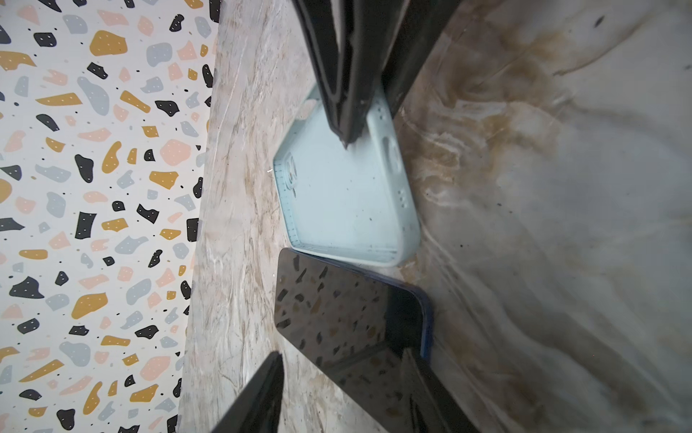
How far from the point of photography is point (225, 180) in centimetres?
42.3

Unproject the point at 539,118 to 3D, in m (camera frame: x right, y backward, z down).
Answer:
(0.073, -0.090, -0.038)

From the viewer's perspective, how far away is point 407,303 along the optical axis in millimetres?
123

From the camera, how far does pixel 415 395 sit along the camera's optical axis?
7.9 cm

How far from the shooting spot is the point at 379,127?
0.079m

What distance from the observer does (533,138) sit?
0.298 feet

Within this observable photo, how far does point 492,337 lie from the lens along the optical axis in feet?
0.318

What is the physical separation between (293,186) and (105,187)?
563mm

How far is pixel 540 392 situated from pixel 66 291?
29.92 inches

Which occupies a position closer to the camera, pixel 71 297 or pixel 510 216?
pixel 510 216

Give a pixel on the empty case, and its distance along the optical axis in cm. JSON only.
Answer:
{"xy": [344, 198], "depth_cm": 12.6}

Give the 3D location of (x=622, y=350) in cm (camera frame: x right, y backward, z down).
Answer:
(8.3, -7.1, 3.3)

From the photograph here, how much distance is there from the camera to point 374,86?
0.068m

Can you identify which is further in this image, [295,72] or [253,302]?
[253,302]

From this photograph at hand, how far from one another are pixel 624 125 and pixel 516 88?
0.036 m

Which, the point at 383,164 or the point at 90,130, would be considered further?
the point at 90,130

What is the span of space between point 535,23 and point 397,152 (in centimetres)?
7.5

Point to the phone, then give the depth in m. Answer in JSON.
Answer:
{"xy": [348, 311], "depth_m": 0.157}

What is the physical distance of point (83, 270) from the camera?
0.508m
